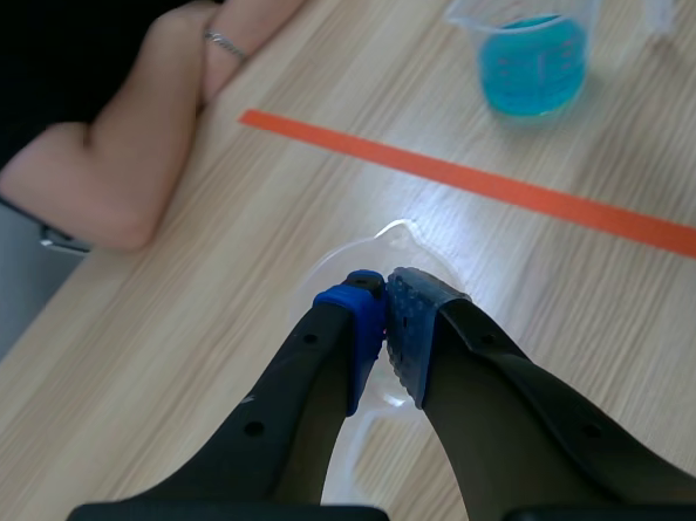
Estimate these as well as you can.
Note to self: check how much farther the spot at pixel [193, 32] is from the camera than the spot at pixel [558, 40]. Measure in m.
0.220 meters, approximately.
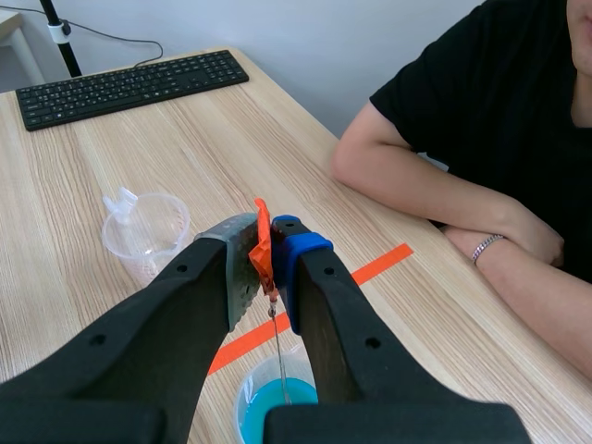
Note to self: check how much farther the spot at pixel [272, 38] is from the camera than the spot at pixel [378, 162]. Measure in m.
0.303 meters, approximately.
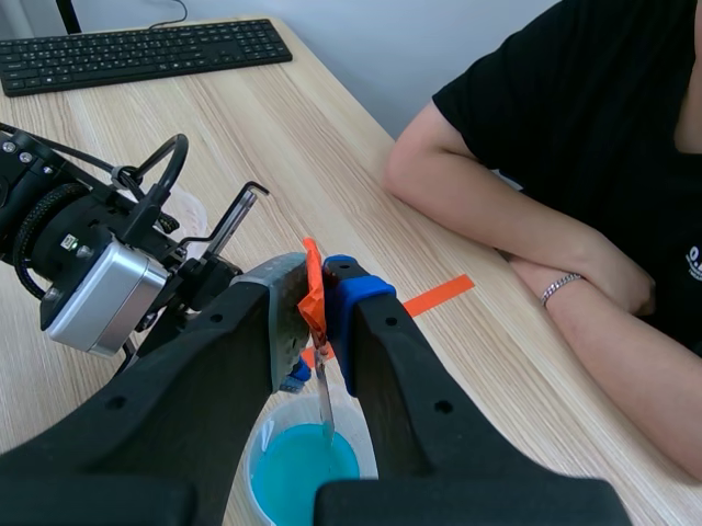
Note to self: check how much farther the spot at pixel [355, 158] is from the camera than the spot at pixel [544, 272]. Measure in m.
0.108 meters, approximately.
